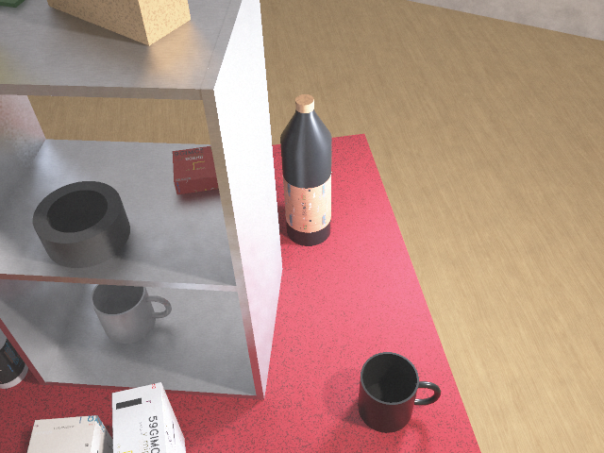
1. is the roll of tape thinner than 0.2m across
Yep.
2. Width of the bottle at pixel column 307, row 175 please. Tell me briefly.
About 0.084m.
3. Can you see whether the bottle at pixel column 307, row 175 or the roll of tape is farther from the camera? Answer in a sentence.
The bottle is more distant.
